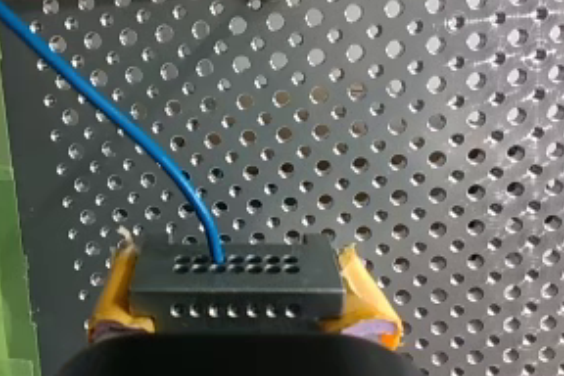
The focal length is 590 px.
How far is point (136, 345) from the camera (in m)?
0.08
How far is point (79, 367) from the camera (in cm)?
8.2
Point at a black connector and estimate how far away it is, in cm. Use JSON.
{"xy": [237, 275], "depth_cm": 11.5}
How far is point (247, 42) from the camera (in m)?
0.31
